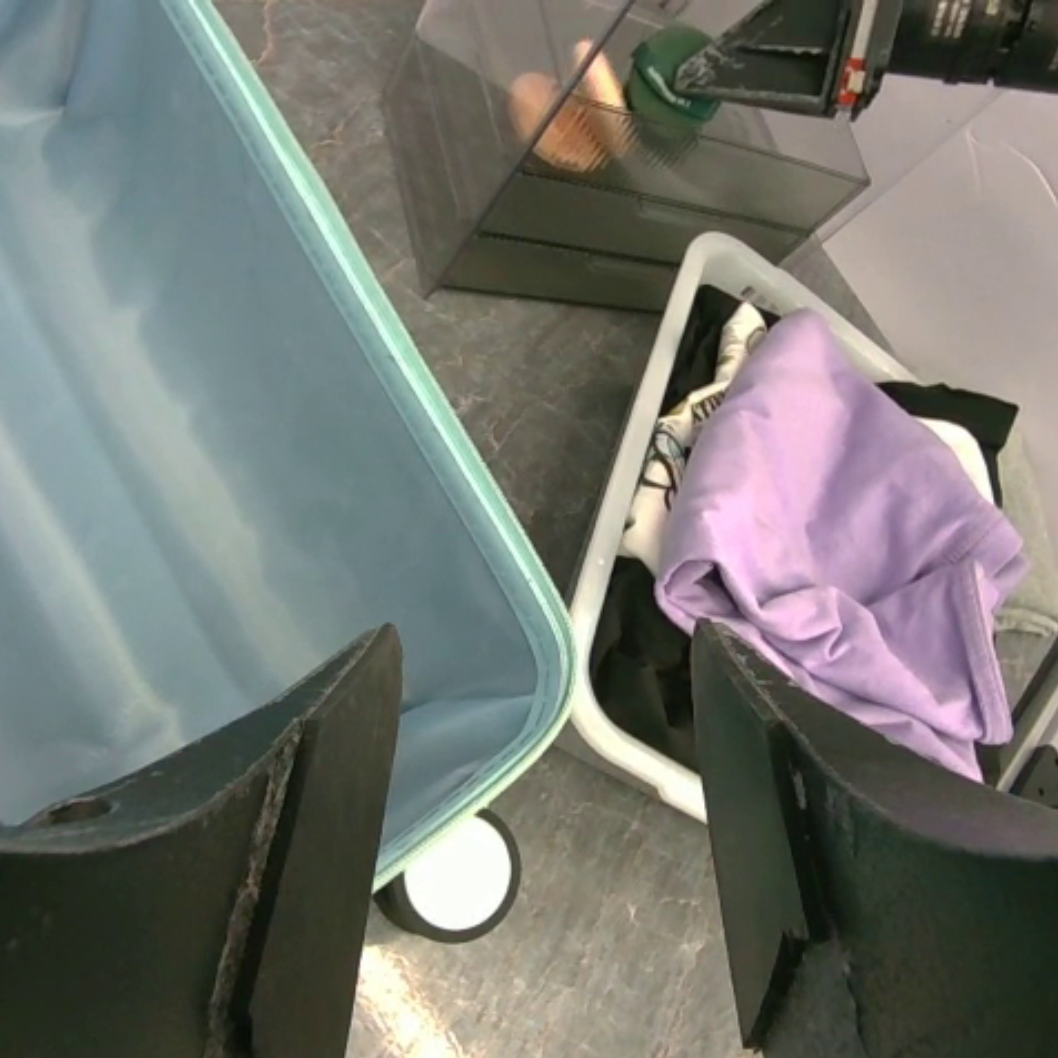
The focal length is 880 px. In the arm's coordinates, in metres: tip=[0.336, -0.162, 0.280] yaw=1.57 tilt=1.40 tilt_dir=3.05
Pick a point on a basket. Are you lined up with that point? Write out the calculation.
Basket: at (630, 474)
Going straight down, the gripper lands at: (239, 854)
Error right in the picture ≈ 0.133 m
Error up in the picture ≈ 0.167 m
Picture right, in the arm's axes = (cos(yaw), sin(yaw)) = (cos(1.57), sin(1.57)) = (0.001, 1.000)
Picture up, in the arm's axes = (-sin(yaw), cos(yaw)) = (-1.000, 0.001)
Move = error right × picture right + error up × picture up = 0.133 × (0.001, 1.000) + 0.167 × (-1.000, 0.001) = (-0.167, 0.133) m
Goal = tip + move = (0.336, -0.162) + (-0.167, 0.133) = (0.169, -0.029) m
Distance to move = √((-0.167)² + 0.133²) = 0.213 m
Lined up (within 0.02 m)? 0.213 ≥ 0.02, so no
